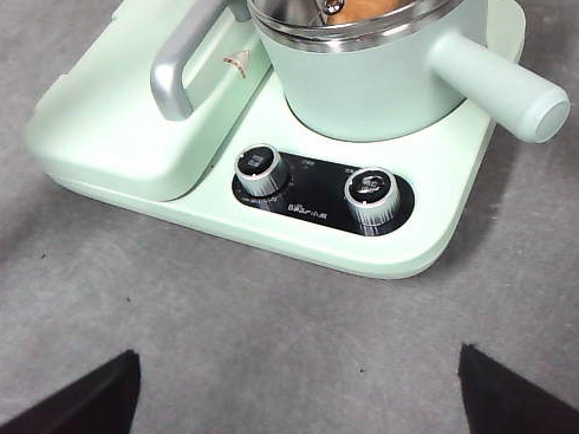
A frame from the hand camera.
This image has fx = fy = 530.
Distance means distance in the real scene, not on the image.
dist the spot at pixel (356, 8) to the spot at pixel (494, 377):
287 mm.
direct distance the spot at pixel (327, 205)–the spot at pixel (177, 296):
148 mm.
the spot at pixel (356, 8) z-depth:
340 mm.
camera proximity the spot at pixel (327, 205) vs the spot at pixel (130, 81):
The spot at pixel (327, 205).
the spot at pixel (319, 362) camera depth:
355 mm.
